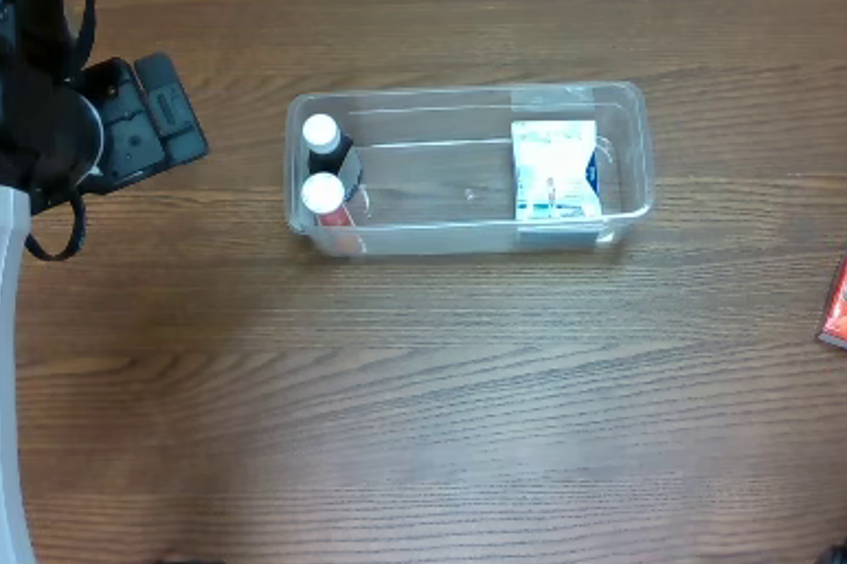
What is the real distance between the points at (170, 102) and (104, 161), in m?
0.06
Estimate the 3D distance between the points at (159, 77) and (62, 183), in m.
0.10
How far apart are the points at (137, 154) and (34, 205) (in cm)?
6.4
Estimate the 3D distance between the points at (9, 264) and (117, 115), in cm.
17.3
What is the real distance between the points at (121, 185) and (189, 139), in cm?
4.7
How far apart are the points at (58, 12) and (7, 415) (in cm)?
19.6
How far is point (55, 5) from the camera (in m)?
0.49
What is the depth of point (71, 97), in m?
0.52
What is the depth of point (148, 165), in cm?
57.2
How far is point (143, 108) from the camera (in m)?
0.57
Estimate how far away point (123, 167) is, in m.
0.57
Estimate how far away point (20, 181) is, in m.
0.42
